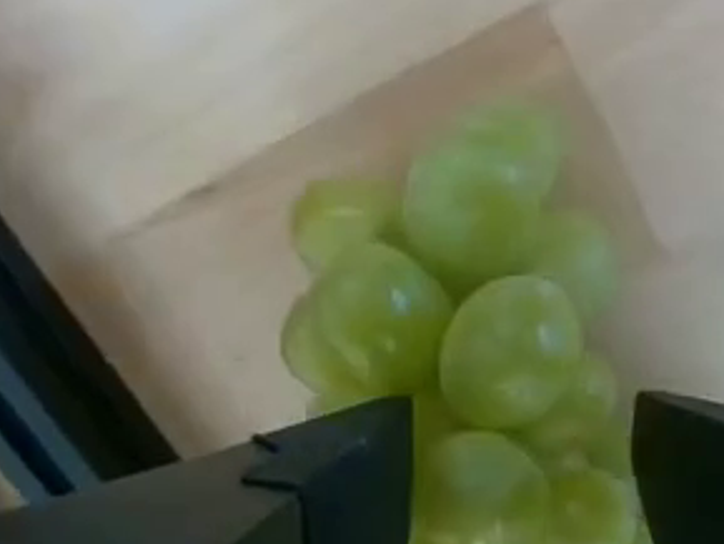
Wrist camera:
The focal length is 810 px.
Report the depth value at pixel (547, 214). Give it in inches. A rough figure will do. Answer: About 5 inches.
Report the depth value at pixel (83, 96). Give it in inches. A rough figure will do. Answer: About 6 inches.
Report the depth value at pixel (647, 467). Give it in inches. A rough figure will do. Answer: About 4 inches.
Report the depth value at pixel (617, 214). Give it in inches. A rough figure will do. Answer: About 5 inches.
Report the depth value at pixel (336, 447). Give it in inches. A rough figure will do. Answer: About 3 inches.
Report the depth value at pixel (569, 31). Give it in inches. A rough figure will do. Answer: About 5 inches.
